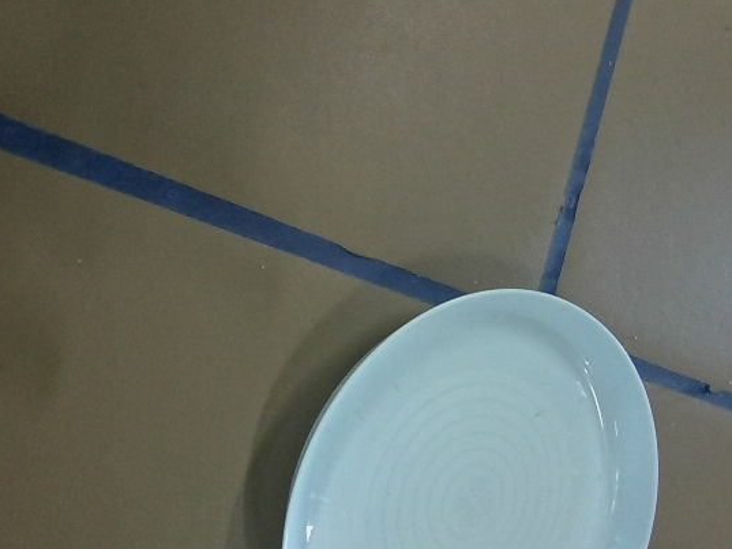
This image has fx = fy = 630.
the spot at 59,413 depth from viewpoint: 19.8 centimeters
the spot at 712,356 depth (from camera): 34.1 centimeters
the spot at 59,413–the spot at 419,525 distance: 14.4 centimeters
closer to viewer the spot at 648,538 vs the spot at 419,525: the spot at 419,525
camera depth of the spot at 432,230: 25.8 centimeters
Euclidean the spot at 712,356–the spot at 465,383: 16.5 centimeters
